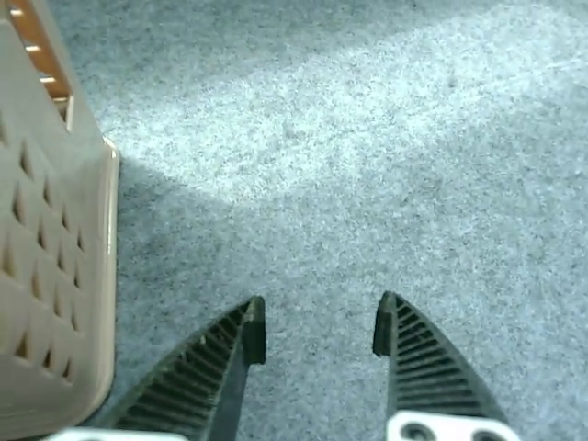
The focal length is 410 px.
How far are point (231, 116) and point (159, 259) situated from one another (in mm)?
90

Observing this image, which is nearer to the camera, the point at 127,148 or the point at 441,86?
the point at 127,148

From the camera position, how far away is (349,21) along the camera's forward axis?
278mm

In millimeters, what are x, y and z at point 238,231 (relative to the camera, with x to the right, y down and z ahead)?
(-30, 5, 197)

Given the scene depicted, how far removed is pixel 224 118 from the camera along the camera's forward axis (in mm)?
228

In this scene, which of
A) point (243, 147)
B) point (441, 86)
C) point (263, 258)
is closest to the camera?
point (263, 258)

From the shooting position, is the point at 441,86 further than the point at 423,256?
Yes

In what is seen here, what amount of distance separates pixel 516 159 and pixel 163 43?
21.8 cm

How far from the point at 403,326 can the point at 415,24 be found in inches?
9.45

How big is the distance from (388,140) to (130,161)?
13.8 cm

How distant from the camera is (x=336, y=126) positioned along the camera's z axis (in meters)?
0.234

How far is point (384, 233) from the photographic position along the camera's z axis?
0.205m

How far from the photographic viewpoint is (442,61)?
0.269 meters

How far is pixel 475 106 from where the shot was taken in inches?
9.94

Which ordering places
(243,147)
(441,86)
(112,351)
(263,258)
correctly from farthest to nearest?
1. (441,86)
2. (243,147)
3. (263,258)
4. (112,351)

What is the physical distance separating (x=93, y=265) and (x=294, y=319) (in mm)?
88

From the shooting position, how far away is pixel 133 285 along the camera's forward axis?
0.181 m

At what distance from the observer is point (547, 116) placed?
0.255 metres

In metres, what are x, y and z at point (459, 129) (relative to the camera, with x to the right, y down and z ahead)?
(0.093, -0.054, 0.243)

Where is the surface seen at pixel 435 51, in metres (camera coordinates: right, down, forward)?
(0.088, -0.111, 0.272)

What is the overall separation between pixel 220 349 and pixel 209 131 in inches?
5.78

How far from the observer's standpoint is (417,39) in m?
0.276
